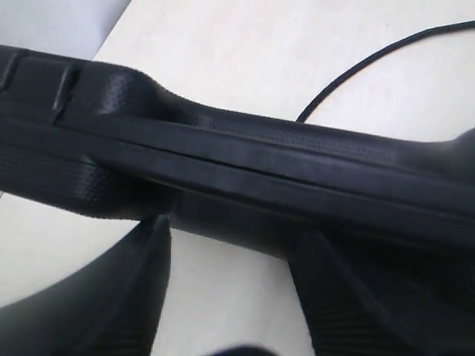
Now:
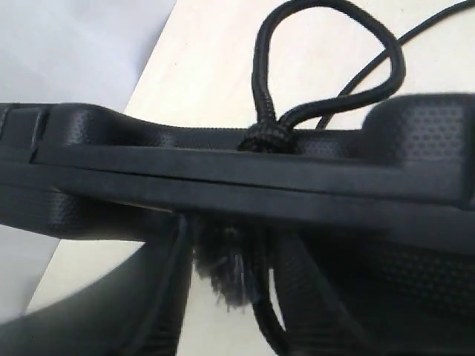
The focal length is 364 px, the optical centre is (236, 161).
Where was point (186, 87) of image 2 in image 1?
[161, 61]
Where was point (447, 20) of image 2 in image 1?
[428, 39]
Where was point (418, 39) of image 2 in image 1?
[401, 53]
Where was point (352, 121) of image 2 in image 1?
[334, 121]
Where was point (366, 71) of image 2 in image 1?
[351, 75]
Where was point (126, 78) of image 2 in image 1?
[89, 40]
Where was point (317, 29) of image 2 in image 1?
[305, 25]
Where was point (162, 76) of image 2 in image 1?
[133, 45]
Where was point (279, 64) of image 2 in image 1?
[265, 53]
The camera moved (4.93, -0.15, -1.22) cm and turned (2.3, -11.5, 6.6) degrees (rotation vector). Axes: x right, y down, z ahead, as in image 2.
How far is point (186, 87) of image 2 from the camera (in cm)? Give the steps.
Same point in image 1: (161, 61)
Lens distortion: small
Corrected for the turn = (161, 61) rotated by (-2.3, 11.5, -6.6) degrees = (226, 84)
Disparity in x = 226 - 186 = 40 px
Pixels from centre = 226 - 236 = -10 px
Depth = (focal length × move right - pixels from centre × move ahead) / disparity = (364 × 4.93 - (-10) × (-1.22)) / 40 = (1794.52 - 12.2) / 40 = 1782.32 / 40 = 44.6 cm
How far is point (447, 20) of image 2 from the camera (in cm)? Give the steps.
Same point in image 1: (428, 39)
Lens distortion: small
Corrected for the turn = (428, 39) rotated by (-2.3, 11.5, -6.6) degrees = (512, 11)
Disparity in x = 512 - 447 = 65 px
Pixels from centre = 512 - 236 = 276 px
Depth = (focal length × move right - pixels from centre × move ahead) / disparity = (364 × 4.93 - 276 × (-1.22)) / 65 = (1794.52 - (-336.72)) / 65 = 2131.24 / 65 = 32.8 cm
